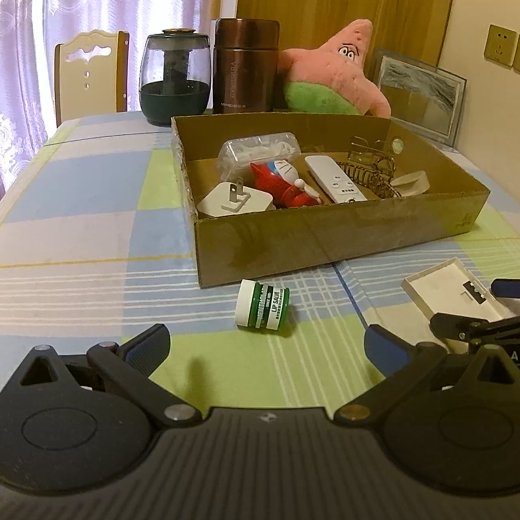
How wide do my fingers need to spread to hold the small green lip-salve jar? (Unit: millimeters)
About 32 mm across.

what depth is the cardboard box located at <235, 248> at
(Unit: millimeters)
201 mm, roughly.

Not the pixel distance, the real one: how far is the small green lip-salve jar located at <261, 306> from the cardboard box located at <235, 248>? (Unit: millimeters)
It comes to 44 mm.

